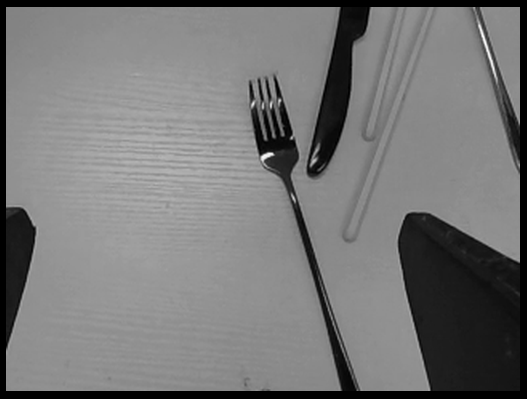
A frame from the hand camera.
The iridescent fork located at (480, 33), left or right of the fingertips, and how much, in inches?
Right: 6.4 inches.

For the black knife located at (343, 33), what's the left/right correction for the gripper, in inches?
Right: 2.8 inches.

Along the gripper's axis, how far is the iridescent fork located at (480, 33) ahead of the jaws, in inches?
9.5 inches.

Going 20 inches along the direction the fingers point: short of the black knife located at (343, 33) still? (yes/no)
No.

